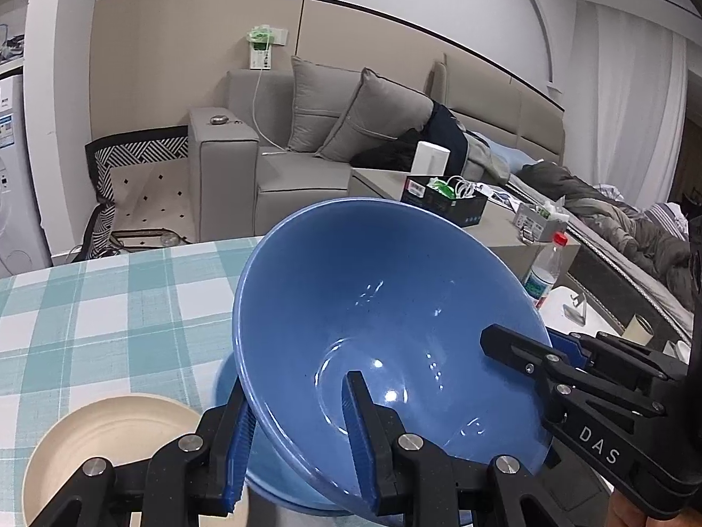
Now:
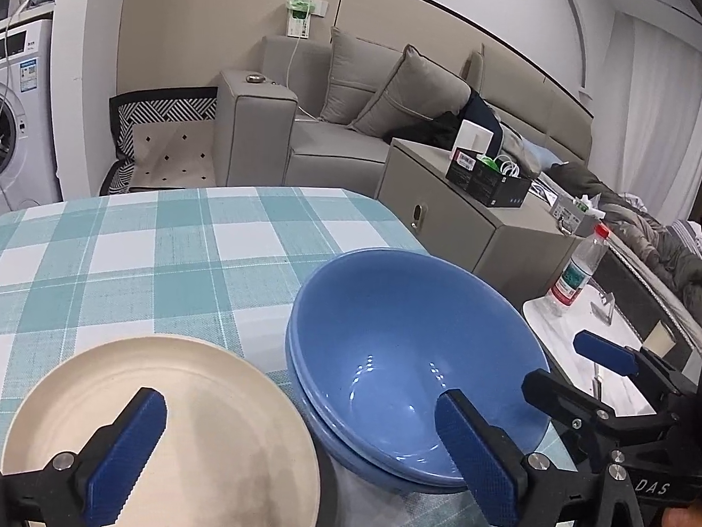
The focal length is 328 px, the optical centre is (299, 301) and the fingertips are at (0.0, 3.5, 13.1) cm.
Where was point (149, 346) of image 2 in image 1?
[126, 403]
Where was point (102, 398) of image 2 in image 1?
[91, 446]
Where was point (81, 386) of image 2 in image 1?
[76, 437]
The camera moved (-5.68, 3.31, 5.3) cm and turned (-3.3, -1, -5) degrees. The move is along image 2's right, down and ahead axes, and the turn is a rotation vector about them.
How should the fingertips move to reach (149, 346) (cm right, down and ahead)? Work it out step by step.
Same point in image 1: (126, 403)
Lens distortion: too large to triangulate
Depth ≈ 22.4 cm
Right of the camera ≈ -11.2 cm
Down from the camera ≈ 3.3 cm
From the fingertips = (right, down, depth) − fingertips = (-11.2, 3.3, 22.4) − (0.0, 3.5, 13.1) = (-11.2, -0.2, 9.3) cm
Between the fingers? no
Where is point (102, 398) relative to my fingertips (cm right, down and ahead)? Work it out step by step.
Same point in image 1: (91, 446)
Lens distortion: too large to triangulate
Depth ≈ 19.9 cm
Right of the camera ≈ -14.4 cm
Down from the camera ≈ 7.1 cm
From the fingertips = (right, down, depth) − fingertips = (-14.4, 7.1, 19.9) − (0.0, 3.5, 13.1) = (-14.4, 3.6, 6.8) cm
Between the fingers? no
